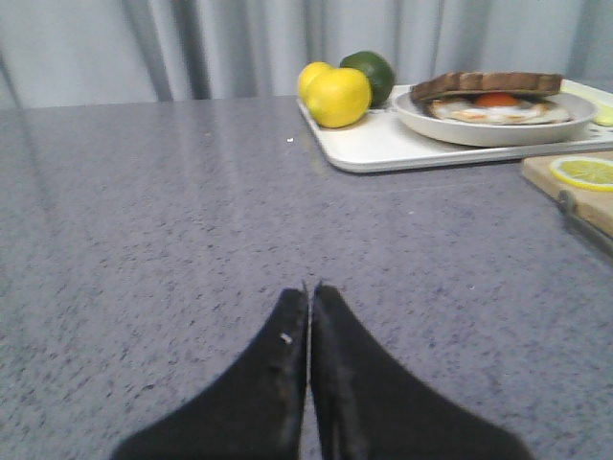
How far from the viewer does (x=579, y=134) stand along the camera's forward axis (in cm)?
48.9

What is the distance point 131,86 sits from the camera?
0.662 metres

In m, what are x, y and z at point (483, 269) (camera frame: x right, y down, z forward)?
(0.105, 0.036, 0.282)

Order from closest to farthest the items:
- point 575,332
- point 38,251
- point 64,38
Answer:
point 575,332, point 38,251, point 64,38

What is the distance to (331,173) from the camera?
42.2 cm

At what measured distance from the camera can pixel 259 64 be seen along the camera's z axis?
707 mm

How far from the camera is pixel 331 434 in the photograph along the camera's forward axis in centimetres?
8.1

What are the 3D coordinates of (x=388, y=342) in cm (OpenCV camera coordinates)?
(4.0, 6.5, 23.0)

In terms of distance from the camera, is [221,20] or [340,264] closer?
[340,264]

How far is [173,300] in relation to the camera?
0.267 meters

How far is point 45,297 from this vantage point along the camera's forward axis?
0.275 m

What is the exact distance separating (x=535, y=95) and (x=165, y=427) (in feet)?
1.740

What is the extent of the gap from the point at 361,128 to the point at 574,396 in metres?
0.374

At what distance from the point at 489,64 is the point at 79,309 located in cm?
68.9

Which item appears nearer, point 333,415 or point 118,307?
point 333,415

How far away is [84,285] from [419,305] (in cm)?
19.7

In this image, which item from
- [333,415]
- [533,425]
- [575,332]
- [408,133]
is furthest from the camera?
[408,133]

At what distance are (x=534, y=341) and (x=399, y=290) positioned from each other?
0.071 metres

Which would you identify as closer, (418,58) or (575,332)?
(575,332)

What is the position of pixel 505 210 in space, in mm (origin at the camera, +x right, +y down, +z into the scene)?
(146, 1, 349)

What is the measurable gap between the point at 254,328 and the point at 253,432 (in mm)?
186

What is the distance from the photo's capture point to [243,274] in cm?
28.7

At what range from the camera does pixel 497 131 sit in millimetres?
414
